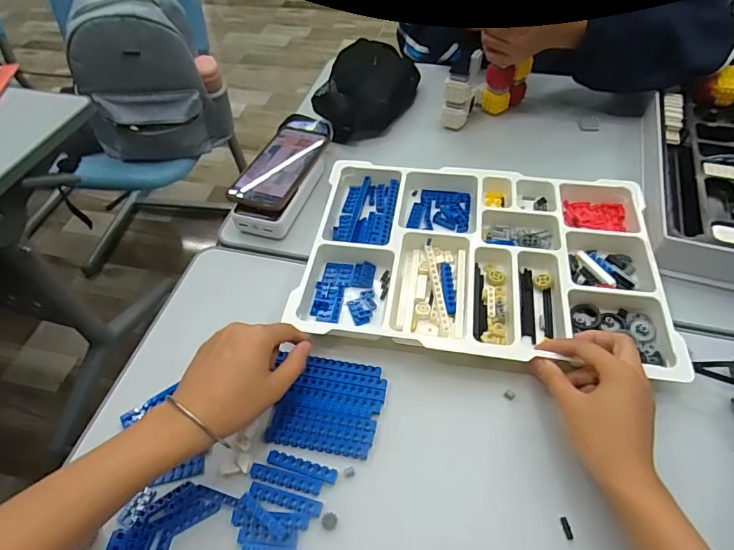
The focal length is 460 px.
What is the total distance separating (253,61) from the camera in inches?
81.57

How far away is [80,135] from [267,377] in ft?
3.417

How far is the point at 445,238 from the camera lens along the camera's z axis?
1.731 feet

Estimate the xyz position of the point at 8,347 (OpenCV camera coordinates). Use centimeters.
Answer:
(-95.4, 19.2, 121.7)

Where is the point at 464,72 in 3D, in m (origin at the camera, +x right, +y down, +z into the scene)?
(0.133, -0.278, 0.628)

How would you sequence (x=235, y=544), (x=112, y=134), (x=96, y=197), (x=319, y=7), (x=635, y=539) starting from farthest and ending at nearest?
(x=319, y=7) → (x=96, y=197) → (x=112, y=134) → (x=235, y=544) → (x=635, y=539)

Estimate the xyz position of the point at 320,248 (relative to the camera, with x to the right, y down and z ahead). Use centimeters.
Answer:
(-5.3, -3.0, 51.7)

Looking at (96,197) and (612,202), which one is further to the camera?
(96,197)

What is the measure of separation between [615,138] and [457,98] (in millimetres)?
239

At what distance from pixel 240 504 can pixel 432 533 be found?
0.523 ft

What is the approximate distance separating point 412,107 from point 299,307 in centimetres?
42.6

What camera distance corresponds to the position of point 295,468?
0.401 meters

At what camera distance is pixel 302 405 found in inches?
16.99

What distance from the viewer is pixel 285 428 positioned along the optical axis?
1.377 feet

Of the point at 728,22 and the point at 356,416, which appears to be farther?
the point at 728,22

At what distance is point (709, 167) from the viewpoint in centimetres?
55.9

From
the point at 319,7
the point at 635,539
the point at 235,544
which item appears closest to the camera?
the point at 635,539

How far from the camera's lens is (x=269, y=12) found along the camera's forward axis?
233.7cm

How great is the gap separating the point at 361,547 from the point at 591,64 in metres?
0.700

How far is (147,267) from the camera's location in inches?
59.95

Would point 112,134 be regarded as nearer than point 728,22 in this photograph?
No

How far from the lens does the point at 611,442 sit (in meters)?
0.350

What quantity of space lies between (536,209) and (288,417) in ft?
1.253
